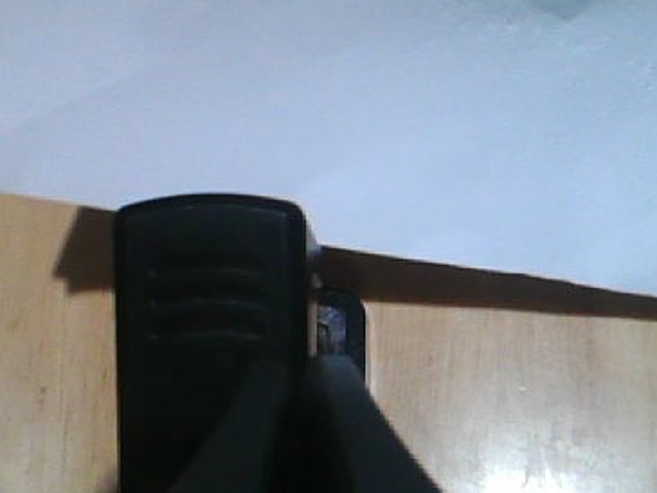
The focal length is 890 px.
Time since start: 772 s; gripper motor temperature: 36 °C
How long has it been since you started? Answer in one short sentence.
It has been 772 seconds since I started.

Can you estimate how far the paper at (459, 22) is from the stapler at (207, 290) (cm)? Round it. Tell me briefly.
Looks like 14 centimeters.

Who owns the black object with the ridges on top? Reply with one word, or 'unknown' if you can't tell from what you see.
Unknown

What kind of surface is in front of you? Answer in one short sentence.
It is a light brown, wood-grained surface.

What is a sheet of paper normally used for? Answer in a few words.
Writing or printing on

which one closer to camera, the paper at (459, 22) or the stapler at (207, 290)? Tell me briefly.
Closer: the stapler

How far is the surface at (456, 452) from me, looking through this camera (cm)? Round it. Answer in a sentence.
It's roughly 22 centimeters from the lens.

